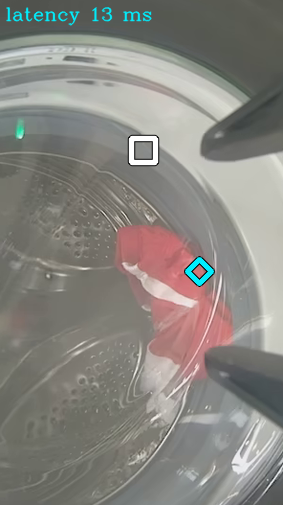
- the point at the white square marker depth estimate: 13.2in
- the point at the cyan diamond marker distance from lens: 14.7in
